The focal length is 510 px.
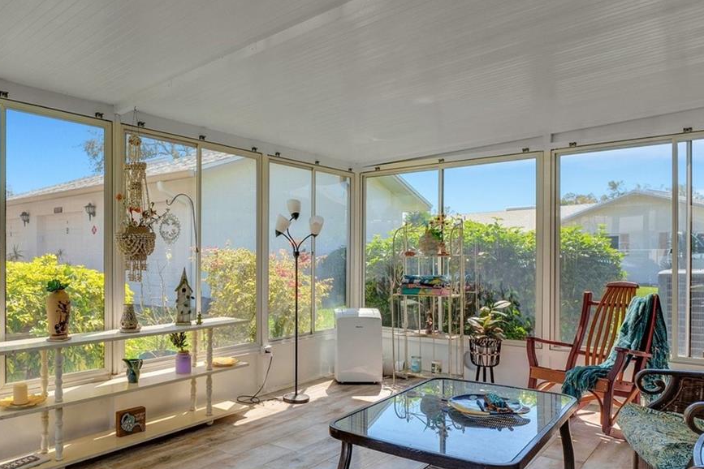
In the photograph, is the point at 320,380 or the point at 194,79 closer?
the point at 194,79

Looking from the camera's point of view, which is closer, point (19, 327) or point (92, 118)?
point (19, 327)

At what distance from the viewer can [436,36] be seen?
10.1 ft

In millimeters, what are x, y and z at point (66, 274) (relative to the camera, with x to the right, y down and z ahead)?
(-2110, 296, 3416)

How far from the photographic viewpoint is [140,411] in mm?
3557

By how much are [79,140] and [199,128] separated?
4.05 feet

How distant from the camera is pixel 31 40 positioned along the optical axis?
103 inches

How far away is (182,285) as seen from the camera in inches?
160

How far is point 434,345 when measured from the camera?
6.24m

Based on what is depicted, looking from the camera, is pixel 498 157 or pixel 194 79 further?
pixel 498 157

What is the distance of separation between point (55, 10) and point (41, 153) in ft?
4.64

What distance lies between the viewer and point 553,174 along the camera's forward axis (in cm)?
567

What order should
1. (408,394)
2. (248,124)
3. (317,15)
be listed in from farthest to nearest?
(248,124) > (408,394) > (317,15)

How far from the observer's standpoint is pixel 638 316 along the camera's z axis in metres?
4.29

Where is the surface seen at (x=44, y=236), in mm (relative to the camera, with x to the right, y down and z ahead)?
(-2209, 12, 3294)

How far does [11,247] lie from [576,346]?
15.4 feet

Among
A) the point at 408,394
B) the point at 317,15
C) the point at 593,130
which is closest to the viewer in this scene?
the point at 317,15

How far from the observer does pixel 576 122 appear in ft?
17.3

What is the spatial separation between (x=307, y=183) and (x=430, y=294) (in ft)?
6.23

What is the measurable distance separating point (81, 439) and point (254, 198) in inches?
113

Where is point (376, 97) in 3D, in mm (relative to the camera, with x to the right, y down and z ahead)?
(133, -1049, 4138)

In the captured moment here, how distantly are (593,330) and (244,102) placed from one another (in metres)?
3.69

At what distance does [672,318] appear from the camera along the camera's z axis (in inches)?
202
